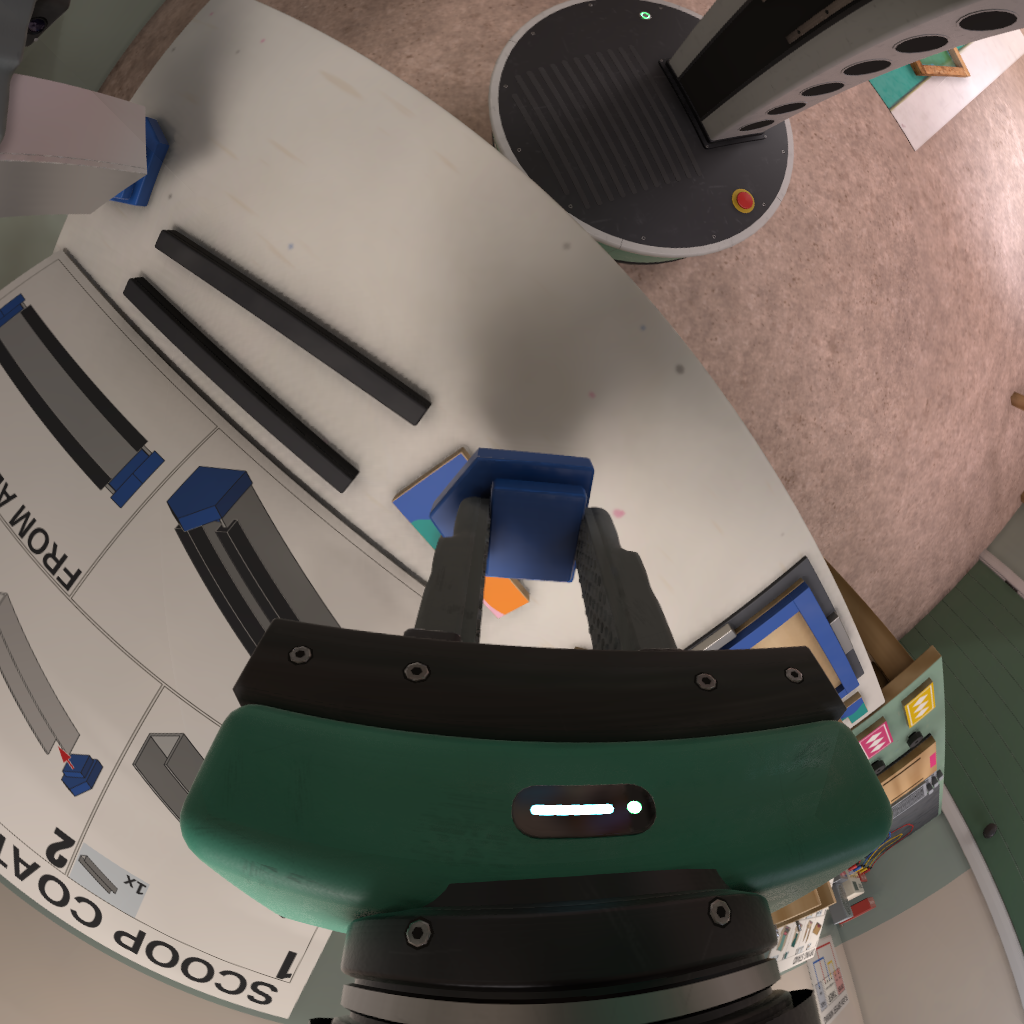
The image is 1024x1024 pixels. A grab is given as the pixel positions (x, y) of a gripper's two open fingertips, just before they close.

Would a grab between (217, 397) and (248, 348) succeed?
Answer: Yes

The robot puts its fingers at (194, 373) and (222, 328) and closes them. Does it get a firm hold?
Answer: Yes

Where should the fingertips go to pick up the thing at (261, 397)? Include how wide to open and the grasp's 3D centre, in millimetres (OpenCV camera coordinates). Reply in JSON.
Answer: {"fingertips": [[218, 395], [244, 349]], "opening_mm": 35, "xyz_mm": [-162, -80, 216]}

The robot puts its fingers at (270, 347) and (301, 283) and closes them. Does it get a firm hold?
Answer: Yes

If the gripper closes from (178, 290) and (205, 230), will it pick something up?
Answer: No

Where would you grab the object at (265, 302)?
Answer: [[266, 339], [296, 285]]

